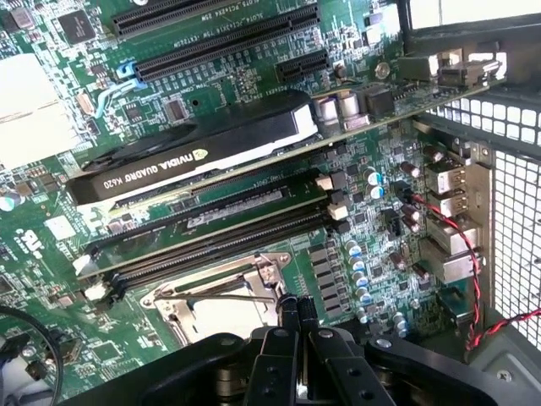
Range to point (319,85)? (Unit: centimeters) approximately 17.3 cm
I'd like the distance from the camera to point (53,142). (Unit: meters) approximately 0.156 m
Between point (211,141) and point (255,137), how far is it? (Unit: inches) approximately 0.6 in
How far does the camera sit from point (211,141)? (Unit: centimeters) approximately 10.9 cm
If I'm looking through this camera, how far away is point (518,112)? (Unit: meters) approximately 0.113 m
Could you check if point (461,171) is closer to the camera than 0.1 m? no
